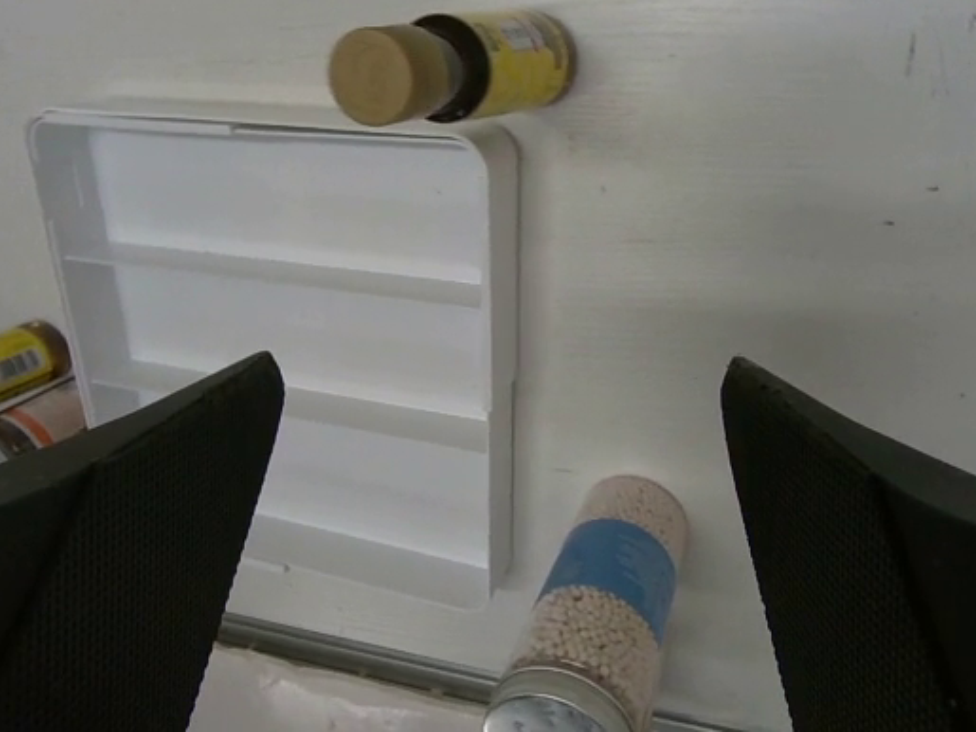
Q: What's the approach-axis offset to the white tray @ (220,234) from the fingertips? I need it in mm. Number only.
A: 210
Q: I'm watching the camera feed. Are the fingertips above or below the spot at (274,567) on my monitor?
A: above
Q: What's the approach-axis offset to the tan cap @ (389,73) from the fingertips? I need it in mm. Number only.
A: 98
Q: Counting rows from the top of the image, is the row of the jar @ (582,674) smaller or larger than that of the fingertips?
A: larger
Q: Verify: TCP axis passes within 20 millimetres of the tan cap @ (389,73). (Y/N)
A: N
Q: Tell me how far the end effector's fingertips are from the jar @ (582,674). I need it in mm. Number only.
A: 182
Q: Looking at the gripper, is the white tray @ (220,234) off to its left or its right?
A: left
